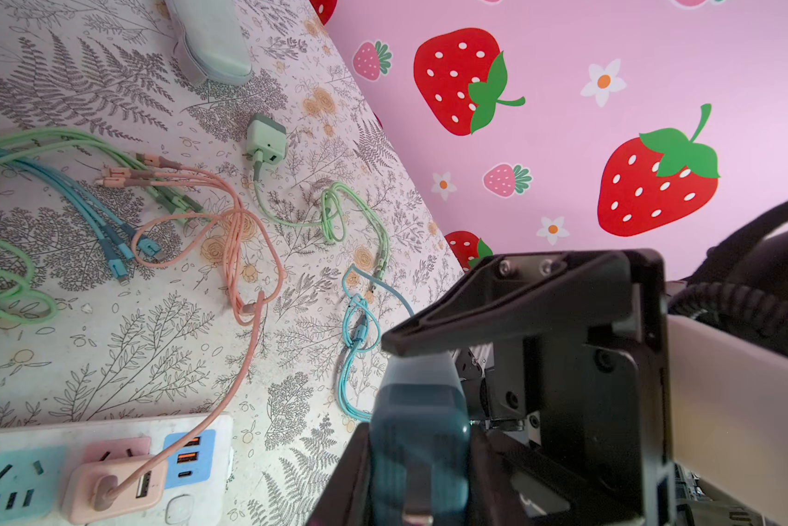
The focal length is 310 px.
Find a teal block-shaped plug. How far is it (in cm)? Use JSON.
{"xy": [267, 136], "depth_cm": 38.8}
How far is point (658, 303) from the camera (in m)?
0.115
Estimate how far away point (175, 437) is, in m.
0.237
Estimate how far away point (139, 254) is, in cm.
27.9
